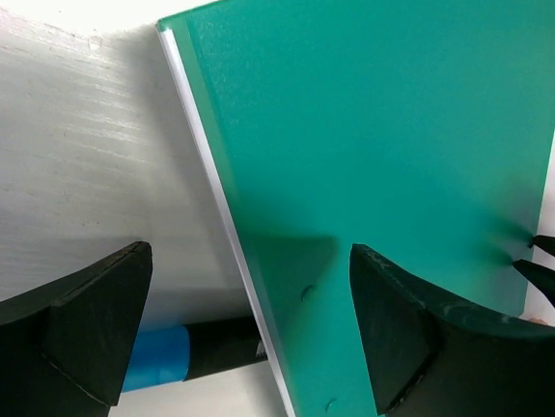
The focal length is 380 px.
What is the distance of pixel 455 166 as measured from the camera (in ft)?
0.672

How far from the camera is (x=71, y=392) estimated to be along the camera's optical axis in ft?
0.285

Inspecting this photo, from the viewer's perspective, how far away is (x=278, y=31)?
4.54 inches

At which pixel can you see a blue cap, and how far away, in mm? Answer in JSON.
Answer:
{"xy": [158, 356], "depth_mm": 156}

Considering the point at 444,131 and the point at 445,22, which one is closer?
the point at 445,22

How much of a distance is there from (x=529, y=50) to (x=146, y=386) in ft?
0.848

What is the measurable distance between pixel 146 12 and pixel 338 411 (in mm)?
215

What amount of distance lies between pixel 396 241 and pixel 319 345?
64mm

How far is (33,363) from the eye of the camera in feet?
0.237

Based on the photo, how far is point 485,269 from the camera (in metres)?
0.273

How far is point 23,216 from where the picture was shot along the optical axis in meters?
0.124

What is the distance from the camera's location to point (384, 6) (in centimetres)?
14.0

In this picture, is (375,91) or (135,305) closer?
(135,305)

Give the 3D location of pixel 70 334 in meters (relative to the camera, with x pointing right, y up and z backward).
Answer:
(-0.049, -0.030, -0.086)

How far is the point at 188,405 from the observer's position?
0.197 metres

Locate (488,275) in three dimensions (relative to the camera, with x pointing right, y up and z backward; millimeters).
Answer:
(154, -49, -280)

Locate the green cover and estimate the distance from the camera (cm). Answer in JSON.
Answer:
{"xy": [395, 119], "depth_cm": 16.3}

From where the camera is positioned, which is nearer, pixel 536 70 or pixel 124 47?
pixel 124 47

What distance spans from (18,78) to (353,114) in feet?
0.371

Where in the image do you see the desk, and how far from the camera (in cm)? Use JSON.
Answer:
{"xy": [75, 148], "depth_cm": 12.4}
